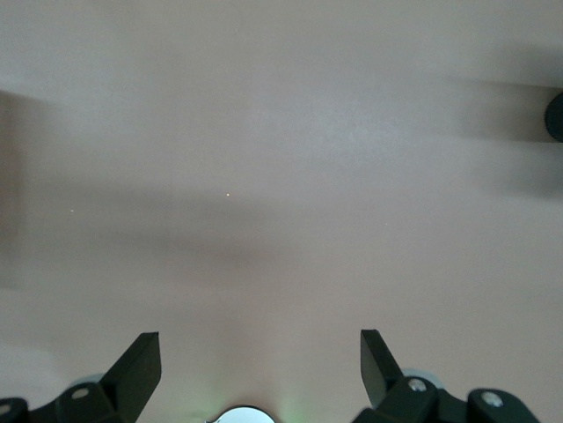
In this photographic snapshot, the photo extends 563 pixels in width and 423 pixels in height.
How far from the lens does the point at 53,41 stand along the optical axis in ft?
2.055

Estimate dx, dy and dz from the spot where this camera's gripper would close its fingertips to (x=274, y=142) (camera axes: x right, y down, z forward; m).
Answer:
(-0.008, -0.193, 0.481)

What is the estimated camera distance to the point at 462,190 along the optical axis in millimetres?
648

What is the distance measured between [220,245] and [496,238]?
544 mm

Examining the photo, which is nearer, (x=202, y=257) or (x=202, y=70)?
(x=202, y=70)

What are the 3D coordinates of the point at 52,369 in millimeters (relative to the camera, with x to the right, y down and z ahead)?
(-507, 343, 738)

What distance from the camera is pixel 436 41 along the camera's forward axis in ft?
1.991

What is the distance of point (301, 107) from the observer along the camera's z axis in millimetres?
633

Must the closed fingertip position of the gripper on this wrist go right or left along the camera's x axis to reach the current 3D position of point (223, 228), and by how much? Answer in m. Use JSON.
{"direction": "left", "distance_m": 0.109}

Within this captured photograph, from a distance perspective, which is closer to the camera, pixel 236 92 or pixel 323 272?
pixel 236 92

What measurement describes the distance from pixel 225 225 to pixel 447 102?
47.7cm

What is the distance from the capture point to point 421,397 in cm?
9.9

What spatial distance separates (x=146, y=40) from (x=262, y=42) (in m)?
0.214

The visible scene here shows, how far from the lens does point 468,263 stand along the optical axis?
2.200ft

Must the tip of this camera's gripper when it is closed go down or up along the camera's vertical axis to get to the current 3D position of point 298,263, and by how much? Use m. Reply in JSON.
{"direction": "down", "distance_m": 0.042}

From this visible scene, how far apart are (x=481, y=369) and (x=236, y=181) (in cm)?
63.9

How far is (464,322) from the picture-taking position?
0.690 meters

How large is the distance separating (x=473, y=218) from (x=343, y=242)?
256 mm

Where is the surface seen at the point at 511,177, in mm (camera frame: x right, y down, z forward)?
(433, -67, 641)

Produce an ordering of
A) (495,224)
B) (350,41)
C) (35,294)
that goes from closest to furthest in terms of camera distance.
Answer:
(350,41), (495,224), (35,294)

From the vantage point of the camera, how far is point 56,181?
66.9cm

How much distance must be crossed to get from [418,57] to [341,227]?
0.341 metres

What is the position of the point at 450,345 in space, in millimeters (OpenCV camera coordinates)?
(346, 273, 699)

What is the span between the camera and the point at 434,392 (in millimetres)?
101

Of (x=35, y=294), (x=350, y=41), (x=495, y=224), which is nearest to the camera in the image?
(x=350, y=41)

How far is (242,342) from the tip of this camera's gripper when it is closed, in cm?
59.3
